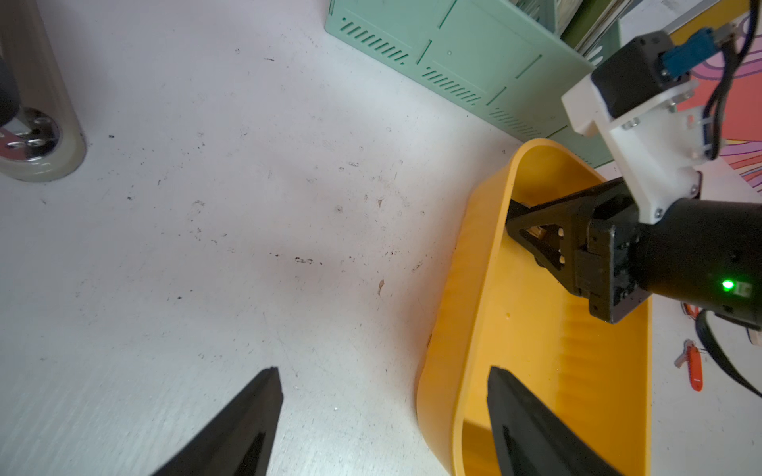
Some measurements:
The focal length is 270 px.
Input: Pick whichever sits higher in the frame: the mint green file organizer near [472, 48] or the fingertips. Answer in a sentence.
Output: In the frame, the mint green file organizer near [472, 48] appears higher than the fingertips.
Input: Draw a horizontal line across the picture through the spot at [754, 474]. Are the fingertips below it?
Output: No.
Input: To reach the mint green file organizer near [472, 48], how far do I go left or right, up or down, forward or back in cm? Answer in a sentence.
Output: To touch the mint green file organizer near [472, 48], the robot must shift its gripper 7.3 centimeters to the right, 11.6 centimeters up and 19.3 centimeters forward.
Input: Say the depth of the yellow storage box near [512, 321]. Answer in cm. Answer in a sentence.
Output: The camera sees the yellow storage box near [512, 321] at a depth of 24.1 centimeters.
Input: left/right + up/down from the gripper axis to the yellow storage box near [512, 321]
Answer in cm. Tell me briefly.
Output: You'd move 11.7 centimeters to the right and 8.7 centimeters down.
